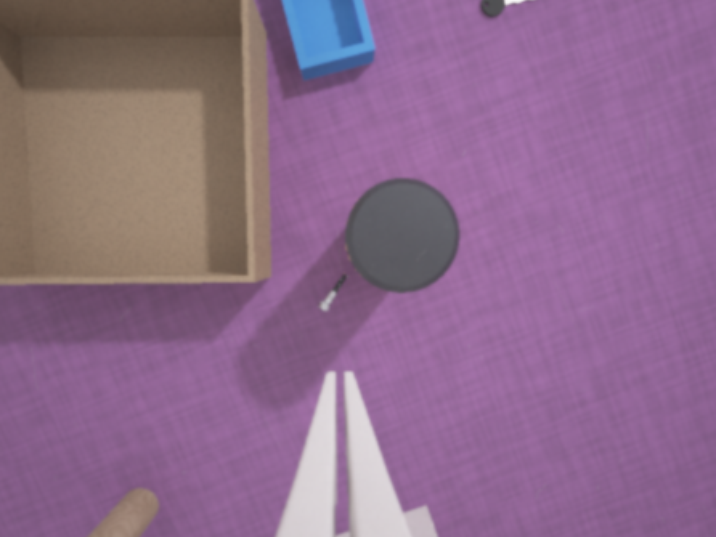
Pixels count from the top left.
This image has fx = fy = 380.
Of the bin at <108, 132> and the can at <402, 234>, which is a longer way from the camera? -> bin
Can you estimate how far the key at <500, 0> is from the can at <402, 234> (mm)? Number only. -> 256
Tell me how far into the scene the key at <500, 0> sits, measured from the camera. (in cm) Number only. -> 32.7
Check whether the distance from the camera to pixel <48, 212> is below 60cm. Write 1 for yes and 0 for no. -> 1
